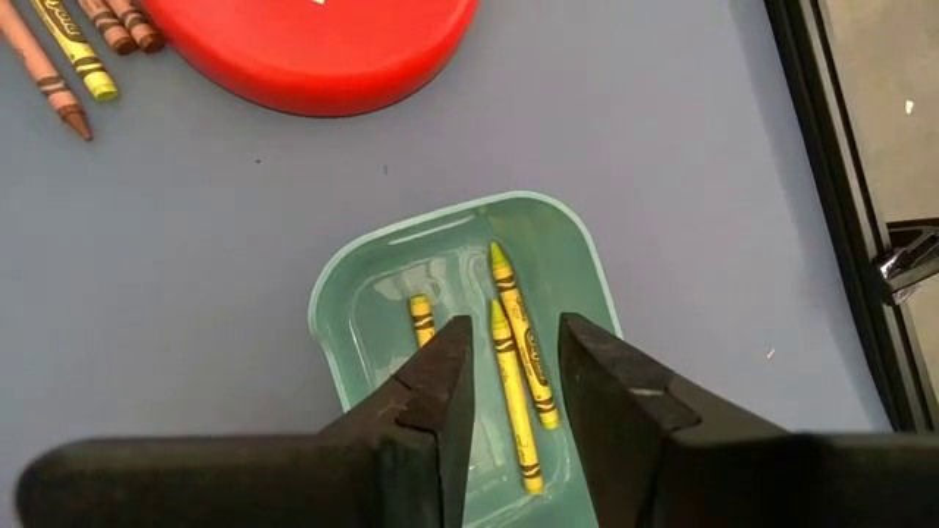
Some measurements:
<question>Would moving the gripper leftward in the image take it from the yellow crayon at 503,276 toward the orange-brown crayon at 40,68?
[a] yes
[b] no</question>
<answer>a</answer>
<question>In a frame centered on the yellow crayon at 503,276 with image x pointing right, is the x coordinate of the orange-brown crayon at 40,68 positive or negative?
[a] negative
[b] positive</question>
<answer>a</answer>
